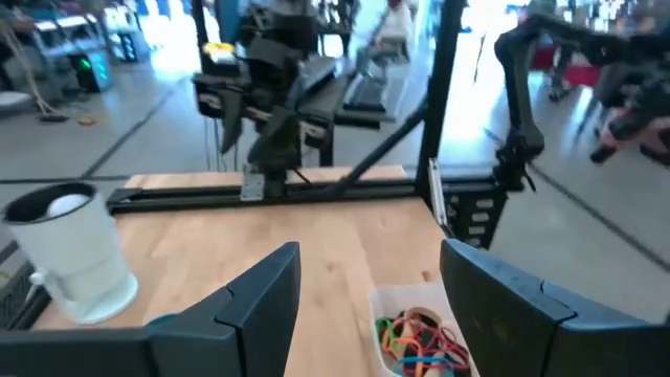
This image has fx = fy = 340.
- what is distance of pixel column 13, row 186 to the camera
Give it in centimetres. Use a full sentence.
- Measured from the camera, pixel column 13, row 186 is 236 cm away.
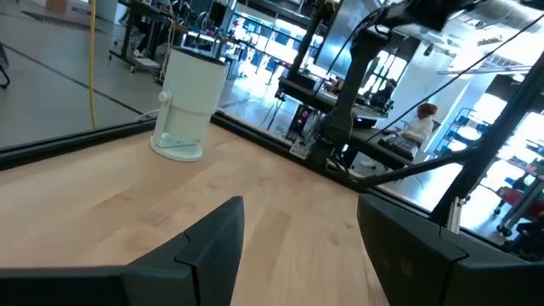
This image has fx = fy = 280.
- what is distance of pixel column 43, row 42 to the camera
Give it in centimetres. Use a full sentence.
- Measured from the camera, pixel column 43, row 42 is 365 cm away.
